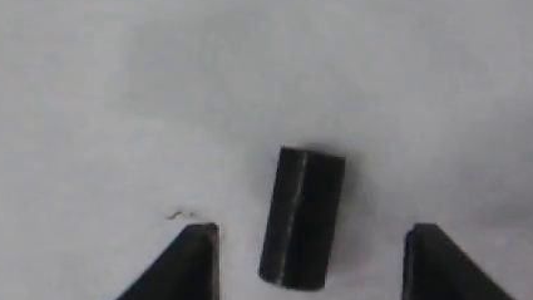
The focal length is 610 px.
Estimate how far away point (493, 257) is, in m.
0.165
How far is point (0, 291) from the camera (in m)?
0.180
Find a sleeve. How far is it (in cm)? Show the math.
Location: (302, 216)
Opposite edges: (289, 289), (314, 151)
Size in the image = sqrt((314 - 289)**2 + (289 - 151)**2) = 140 px
Real size ~ 3.6 cm
Depth = focal length * real size / size in the image = 610 * 3.6 / 140 = 15.7 cm
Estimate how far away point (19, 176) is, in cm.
18.3
